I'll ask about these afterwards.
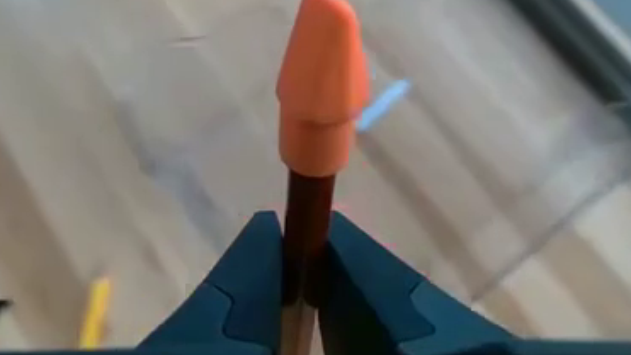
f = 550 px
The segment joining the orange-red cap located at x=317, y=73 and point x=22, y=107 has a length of 32.1 cm.
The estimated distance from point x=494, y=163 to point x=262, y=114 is 14.6 cm.
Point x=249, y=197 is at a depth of 33.6 cm.
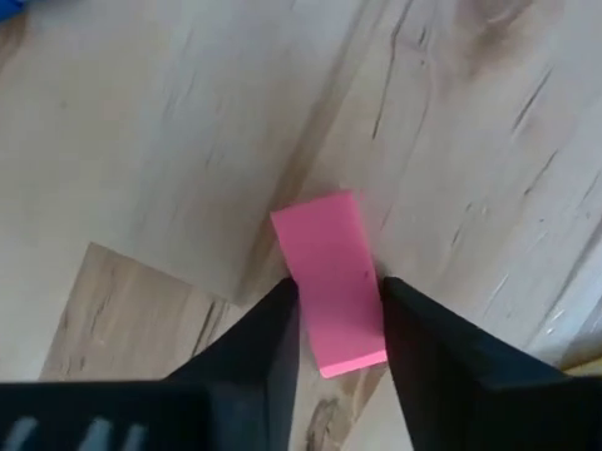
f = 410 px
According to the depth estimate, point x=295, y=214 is 9.5 cm from the camera.
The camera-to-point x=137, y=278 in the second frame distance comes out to 10.2 cm.
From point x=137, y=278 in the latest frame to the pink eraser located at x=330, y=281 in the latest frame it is 4.8 cm.
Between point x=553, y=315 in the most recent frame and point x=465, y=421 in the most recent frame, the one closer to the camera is point x=465, y=421 in the most recent frame.
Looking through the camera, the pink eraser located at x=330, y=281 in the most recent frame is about 9.4 cm away.
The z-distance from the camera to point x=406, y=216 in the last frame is 10.0 cm.
